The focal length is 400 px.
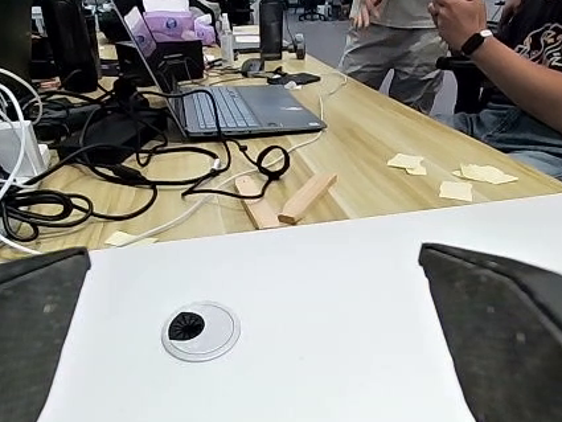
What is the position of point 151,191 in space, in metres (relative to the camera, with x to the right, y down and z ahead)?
(-0.163, -0.025, 0.496)

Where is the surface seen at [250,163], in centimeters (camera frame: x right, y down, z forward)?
(-4.4, -6.8, 57.4)

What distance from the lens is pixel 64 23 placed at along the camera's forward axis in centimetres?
89.7

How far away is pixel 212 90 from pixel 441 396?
78.5 cm

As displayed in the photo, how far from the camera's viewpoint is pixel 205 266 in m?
0.349

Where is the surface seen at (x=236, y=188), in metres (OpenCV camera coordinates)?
(-0.057, -0.028, 0.503)

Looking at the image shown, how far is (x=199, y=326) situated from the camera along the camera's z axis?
28.7 cm

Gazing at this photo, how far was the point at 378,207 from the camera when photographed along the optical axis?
1.538 ft

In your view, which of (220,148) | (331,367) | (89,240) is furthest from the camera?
(220,148)

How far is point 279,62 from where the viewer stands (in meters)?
1.261

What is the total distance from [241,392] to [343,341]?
8.1 cm

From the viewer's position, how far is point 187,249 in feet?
1.224

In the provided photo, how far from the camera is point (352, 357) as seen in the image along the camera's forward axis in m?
0.270

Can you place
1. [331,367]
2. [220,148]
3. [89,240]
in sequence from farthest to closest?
1. [220,148]
2. [89,240]
3. [331,367]

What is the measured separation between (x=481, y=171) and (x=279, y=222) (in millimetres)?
307

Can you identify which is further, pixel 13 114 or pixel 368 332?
pixel 13 114

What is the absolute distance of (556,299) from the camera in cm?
6.4

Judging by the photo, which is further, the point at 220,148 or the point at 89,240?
the point at 220,148

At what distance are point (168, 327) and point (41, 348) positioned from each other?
0.223 m

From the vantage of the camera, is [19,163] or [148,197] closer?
[19,163]

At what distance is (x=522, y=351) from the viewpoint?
6.5 centimetres

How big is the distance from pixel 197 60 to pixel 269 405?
1020mm

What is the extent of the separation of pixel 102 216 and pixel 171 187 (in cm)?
10.1
